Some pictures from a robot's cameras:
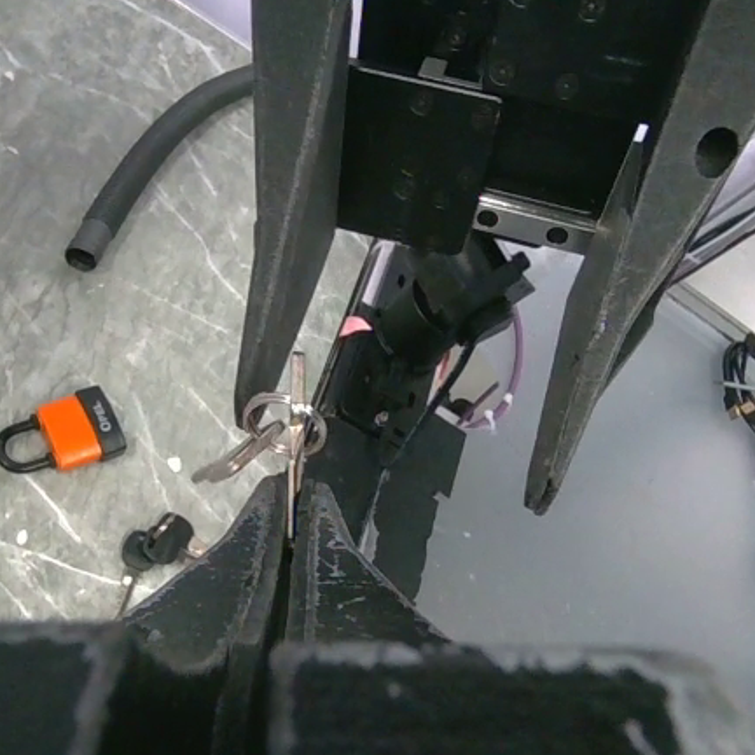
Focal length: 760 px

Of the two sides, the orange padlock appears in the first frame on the left.
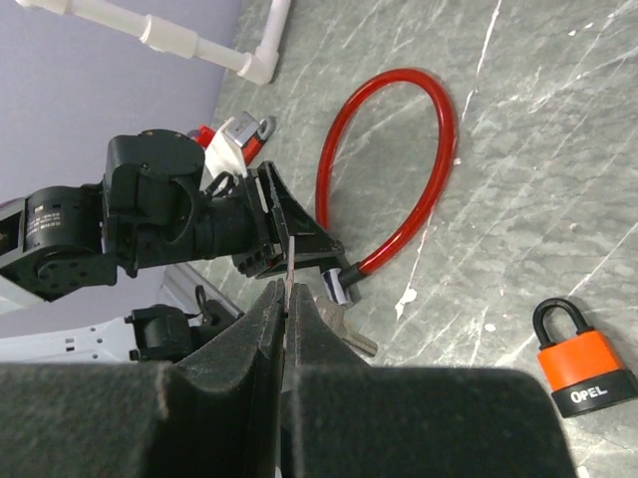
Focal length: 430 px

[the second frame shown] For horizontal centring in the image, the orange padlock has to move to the left.
